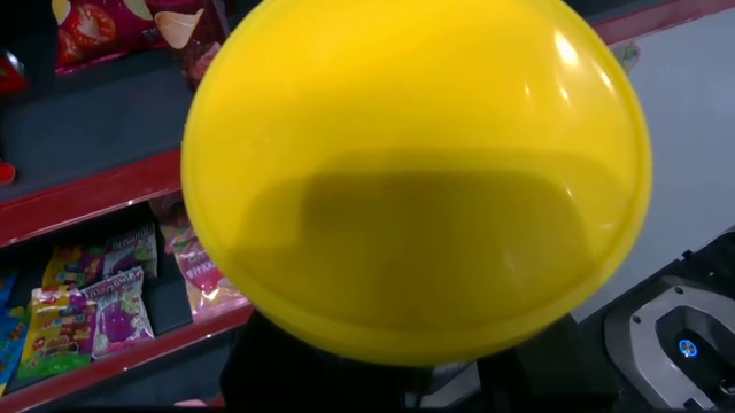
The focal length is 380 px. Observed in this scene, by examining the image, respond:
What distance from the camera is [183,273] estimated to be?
712 mm

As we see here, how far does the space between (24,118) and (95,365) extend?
45.4 centimetres

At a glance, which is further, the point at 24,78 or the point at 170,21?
the point at 24,78

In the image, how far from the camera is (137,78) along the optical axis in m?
0.441

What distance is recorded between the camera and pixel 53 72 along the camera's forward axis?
1.501 feet

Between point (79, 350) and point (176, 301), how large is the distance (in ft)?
0.558

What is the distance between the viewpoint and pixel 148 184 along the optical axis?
0.372 metres

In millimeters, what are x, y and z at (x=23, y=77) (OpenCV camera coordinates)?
(-409, -157, 447)

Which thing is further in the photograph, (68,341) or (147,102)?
(68,341)

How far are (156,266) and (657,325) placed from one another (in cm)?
78.5

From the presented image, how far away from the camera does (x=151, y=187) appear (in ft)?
1.227

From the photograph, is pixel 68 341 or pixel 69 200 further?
pixel 68 341

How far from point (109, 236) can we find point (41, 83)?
421 millimetres

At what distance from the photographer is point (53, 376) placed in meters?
0.644

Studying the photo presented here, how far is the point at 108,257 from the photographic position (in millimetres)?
749

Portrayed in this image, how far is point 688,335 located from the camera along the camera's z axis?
0.357 metres

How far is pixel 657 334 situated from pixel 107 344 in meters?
0.799

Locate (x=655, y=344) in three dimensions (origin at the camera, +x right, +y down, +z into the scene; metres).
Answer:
(0.267, 0.125, 0.344)

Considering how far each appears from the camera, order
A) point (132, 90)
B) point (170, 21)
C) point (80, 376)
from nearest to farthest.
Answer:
point (170, 21) → point (132, 90) → point (80, 376)

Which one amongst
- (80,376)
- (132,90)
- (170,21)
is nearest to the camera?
(170,21)

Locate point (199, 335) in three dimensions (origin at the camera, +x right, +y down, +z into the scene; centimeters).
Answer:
(-30.7, 23.2, 68.9)

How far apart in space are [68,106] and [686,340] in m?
0.686

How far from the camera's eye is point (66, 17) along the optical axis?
16.55 inches
